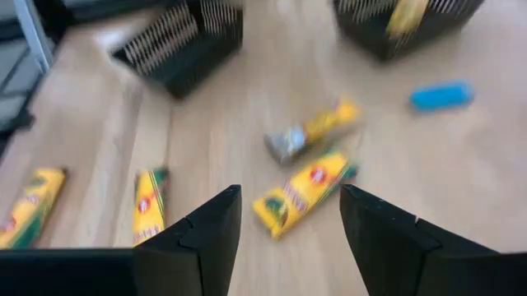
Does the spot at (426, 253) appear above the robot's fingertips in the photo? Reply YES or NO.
NO.

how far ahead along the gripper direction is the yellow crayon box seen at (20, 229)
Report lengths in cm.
11.8 cm along the approach axis.

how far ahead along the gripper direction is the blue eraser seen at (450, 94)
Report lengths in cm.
17.2 cm along the approach axis.

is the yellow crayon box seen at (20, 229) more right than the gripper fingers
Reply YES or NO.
NO

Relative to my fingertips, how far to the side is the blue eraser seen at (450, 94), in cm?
Something like 17.4 cm to the right.

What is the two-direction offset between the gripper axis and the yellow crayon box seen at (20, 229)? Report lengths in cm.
Shift 24.8 cm to the left and 10.7 cm down.

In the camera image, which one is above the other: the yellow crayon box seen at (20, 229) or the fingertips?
The fingertips appear above the yellow crayon box seen at (20, 229) in the camera image.

